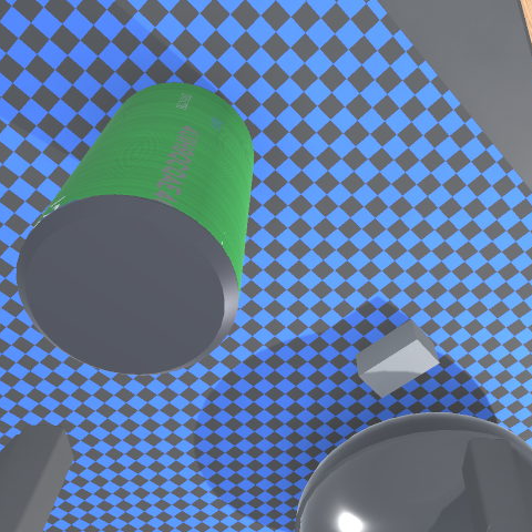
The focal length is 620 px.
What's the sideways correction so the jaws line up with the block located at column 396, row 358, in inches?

right 2 inches

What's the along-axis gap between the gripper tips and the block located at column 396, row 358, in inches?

~7 inches

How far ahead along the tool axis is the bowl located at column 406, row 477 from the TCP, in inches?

~7 inches

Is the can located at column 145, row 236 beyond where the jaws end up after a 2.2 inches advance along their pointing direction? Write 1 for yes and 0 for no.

1

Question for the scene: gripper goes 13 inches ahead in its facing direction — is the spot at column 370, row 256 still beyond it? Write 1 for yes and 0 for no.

0

